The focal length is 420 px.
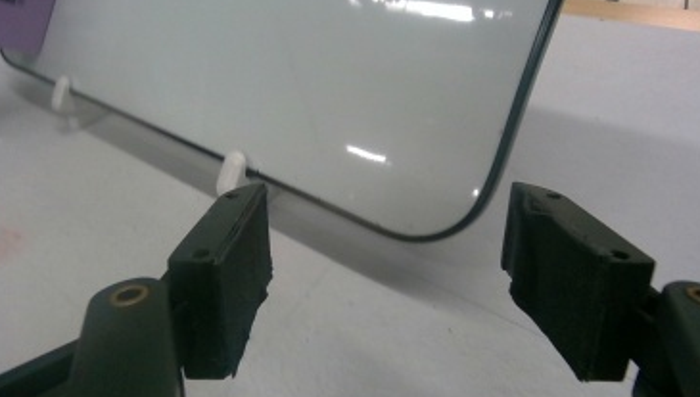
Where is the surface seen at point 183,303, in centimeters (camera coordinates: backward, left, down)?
(-7.1, 2.8, 1.8)

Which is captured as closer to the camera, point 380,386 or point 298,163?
point 380,386

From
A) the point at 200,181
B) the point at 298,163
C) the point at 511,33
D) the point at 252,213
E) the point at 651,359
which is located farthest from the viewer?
the point at 200,181

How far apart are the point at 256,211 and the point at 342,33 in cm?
11.1

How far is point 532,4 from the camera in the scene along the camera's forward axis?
0.139m

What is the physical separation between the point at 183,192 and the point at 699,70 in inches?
13.28

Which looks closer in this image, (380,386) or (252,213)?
(252,213)

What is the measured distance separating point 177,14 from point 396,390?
21.5 cm

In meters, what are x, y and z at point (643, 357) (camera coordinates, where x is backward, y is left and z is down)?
(-0.069, -0.049, 0.026)

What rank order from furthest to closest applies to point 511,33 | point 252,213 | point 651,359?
point 511,33 > point 252,213 > point 651,359

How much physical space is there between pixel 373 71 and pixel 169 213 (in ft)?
0.440

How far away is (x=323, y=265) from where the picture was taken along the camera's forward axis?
0.190 m

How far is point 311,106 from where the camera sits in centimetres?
18.2

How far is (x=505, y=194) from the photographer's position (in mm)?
211

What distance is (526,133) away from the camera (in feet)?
0.802

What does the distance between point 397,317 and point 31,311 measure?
16.4cm

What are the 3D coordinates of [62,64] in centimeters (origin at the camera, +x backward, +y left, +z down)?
(-28.1, 19.6, -9.2)

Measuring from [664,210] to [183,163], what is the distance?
0.847 feet

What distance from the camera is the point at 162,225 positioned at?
218 mm

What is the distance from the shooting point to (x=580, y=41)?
315mm

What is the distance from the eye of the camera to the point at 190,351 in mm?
73

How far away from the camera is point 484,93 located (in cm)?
14.7

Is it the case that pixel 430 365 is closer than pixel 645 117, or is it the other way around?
pixel 430 365
